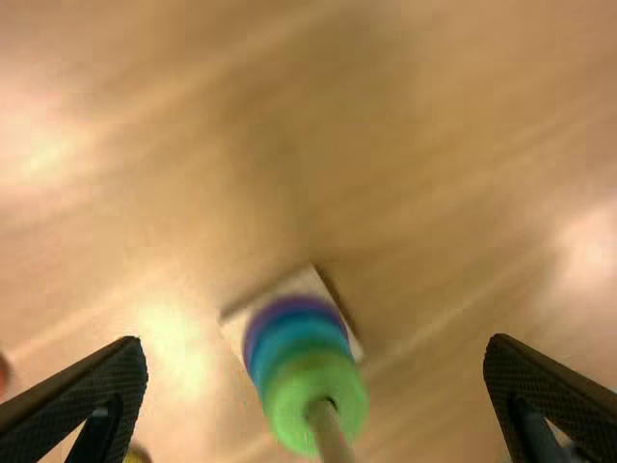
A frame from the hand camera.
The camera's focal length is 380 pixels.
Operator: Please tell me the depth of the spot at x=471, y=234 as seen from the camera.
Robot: The camera is separated from the spot at x=471, y=234 by 33.4 centimetres.
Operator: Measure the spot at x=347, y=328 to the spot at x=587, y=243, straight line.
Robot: The Euclidean distance from the spot at x=347, y=328 to the spot at x=587, y=243 measures 25.5 centimetres.
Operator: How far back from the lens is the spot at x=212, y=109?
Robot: Along the camera's viewing axis, the spot at x=212, y=109 is 28.1 centimetres out.
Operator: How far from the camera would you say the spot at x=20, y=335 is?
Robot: The range from the camera to the spot at x=20, y=335 is 26.8 centimetres.
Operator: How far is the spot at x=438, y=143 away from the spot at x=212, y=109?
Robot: Going straight from the spot at x=438, y=143 to the spot at x=212, y=109 covers 18.6 centimetres.
